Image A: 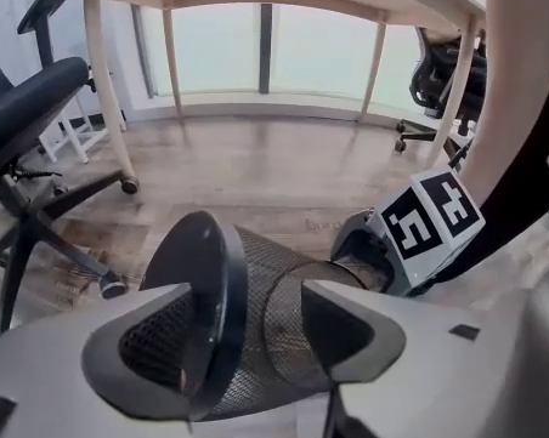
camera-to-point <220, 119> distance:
1015 mm
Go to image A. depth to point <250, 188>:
637 mm
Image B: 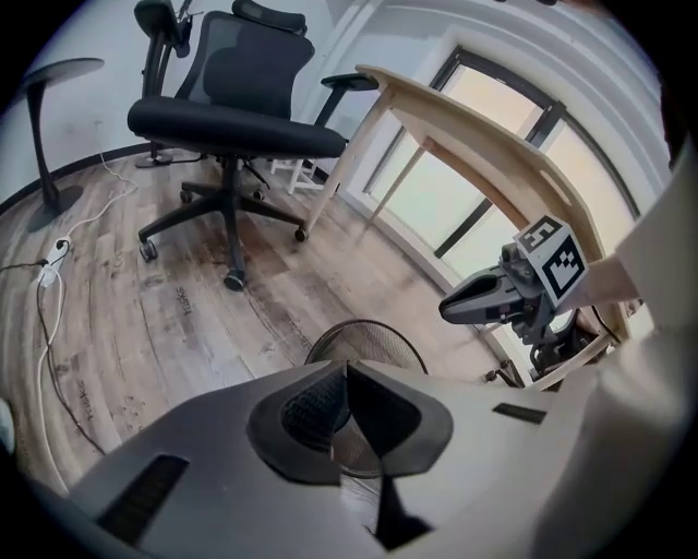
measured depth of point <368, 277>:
833 mm
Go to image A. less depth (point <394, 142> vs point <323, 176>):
point <323, 176>
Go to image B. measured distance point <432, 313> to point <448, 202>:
968 mm
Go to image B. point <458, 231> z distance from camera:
1179 mm
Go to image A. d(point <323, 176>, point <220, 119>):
762 mm
